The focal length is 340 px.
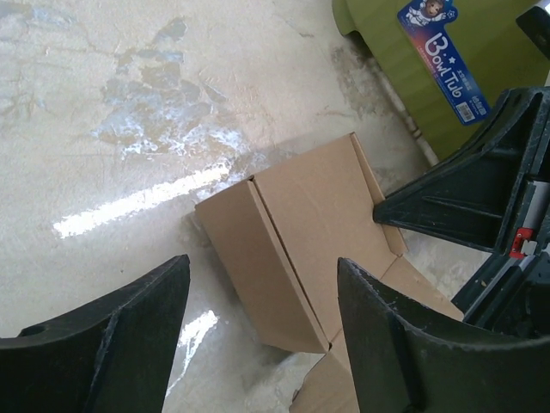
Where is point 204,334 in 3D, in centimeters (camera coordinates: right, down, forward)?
(-5.0, 8.2, 22.0)

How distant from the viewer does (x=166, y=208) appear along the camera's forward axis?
0.728 ft

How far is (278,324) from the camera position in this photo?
0.19 metres

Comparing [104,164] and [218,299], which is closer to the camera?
[104,164]

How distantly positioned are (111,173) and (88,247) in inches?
1.85

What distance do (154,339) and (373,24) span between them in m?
0.32

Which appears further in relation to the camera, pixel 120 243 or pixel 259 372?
pixel 259 372

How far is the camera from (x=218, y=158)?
0.25 metres

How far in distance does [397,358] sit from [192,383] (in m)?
0.18

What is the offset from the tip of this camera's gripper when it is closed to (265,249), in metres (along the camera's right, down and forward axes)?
(0.001, -0.003, 0.027)

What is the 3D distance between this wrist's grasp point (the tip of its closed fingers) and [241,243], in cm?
4.2

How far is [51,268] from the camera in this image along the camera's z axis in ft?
0.60

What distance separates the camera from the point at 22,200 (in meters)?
0.18

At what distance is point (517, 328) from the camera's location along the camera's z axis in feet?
1.32

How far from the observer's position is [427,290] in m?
0.24

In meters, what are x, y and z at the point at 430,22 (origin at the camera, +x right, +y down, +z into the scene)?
(0.124, -0.154, 0.274)

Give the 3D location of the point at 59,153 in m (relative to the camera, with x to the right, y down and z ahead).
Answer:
(-0.130, -0.033, 0.195)

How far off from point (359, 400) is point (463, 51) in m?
0.28

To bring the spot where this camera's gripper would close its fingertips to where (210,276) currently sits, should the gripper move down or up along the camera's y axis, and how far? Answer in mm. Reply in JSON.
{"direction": "down", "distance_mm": 22}

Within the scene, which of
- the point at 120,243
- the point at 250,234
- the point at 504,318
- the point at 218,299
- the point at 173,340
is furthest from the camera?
the point at 504,318

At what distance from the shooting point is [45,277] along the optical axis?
0.18m

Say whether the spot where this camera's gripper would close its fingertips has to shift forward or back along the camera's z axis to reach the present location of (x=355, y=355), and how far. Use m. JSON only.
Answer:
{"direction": "back", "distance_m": 0.034}

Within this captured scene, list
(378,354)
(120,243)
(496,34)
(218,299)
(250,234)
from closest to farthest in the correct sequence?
(378,354) → (250,234) → (120,243) → (218,299) → (496,34)

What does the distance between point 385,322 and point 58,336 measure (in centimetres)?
7.2

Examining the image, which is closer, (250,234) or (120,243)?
(250,234)

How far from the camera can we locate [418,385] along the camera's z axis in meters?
0.07
